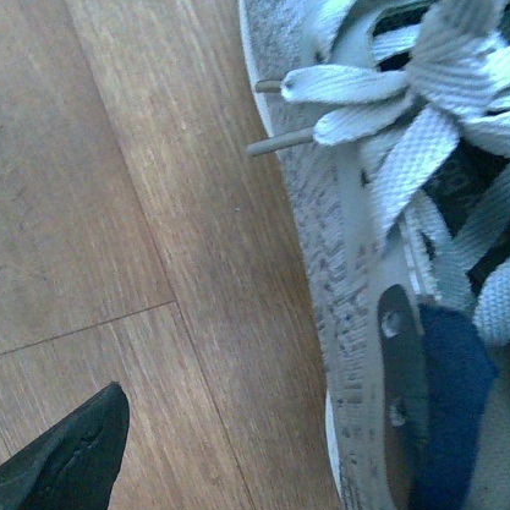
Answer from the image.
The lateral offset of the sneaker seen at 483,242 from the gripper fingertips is 2.9 cm right.
